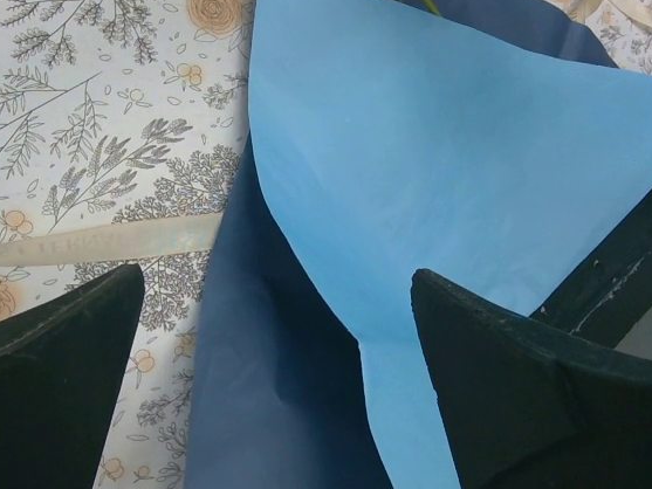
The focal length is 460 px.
The TCP must translate sideways to align with the ribbon at pixel [189, 234], by 60 millimetres to the left.
Measured from the camera, the ribbon at pixel [189, 234] is 309 millimetres away.
